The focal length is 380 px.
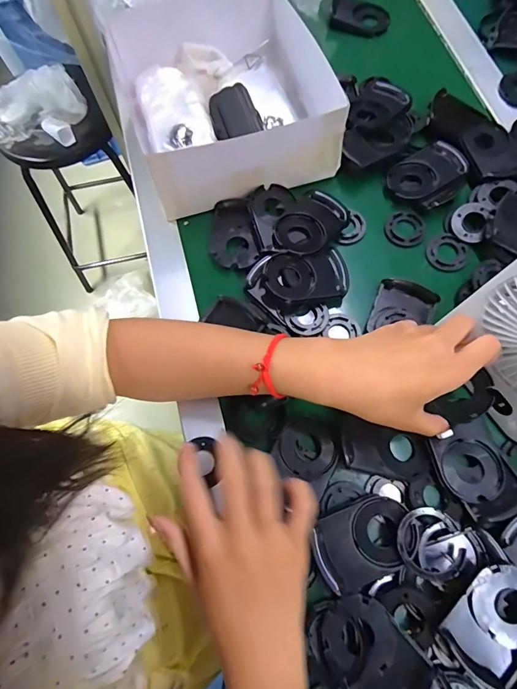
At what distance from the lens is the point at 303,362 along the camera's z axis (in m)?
0.267

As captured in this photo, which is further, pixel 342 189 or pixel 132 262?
pixel 132 262

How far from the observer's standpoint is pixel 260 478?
265 mm

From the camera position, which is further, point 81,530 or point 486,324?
point 81,530

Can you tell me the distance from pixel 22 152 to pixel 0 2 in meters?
0.524

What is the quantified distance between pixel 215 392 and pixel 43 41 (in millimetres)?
1335

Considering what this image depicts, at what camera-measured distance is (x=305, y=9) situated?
496 mm

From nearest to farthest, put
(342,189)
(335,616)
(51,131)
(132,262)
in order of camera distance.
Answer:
(335,616), (342,189), (51,131), (132,262)

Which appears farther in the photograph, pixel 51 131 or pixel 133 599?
pixel 51 131

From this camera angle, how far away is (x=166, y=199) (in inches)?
15.62

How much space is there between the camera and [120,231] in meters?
1.422

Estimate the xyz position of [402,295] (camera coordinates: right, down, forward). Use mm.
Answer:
(147, -50, 387)

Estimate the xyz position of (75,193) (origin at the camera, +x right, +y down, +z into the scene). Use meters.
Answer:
(-0.647, -0.535, 1.333)

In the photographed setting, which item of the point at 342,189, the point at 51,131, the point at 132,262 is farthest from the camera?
the point at 132,262

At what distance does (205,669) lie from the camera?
17.14 inches

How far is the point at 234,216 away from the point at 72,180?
1.185 metres

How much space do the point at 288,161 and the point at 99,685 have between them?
0.556 metres

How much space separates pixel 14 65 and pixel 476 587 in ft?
5.325

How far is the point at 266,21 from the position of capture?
1.466ft

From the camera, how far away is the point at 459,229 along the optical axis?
0.406m

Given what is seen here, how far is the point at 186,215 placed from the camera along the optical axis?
42.2cm

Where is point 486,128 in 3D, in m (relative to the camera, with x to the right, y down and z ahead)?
(0.268, -0.253, 0.443)

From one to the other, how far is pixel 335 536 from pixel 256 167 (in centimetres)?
34.9
